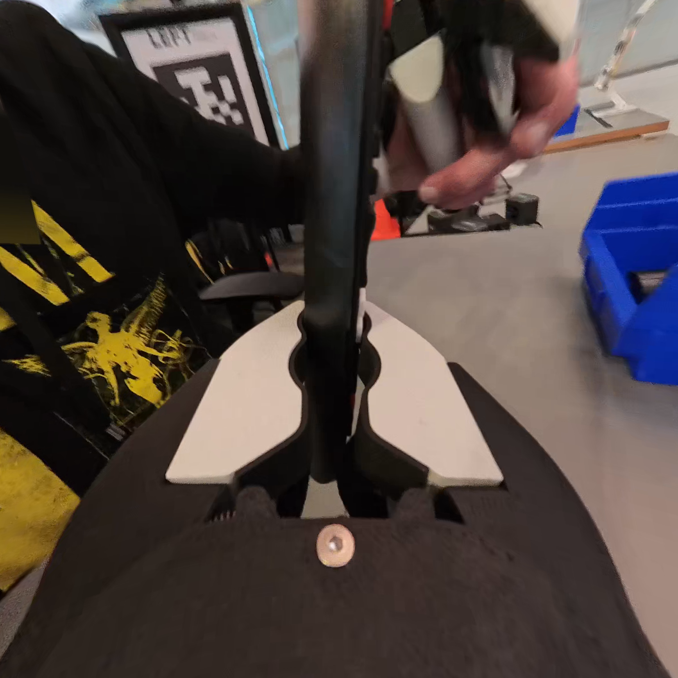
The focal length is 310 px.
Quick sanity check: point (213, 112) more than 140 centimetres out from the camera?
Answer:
No
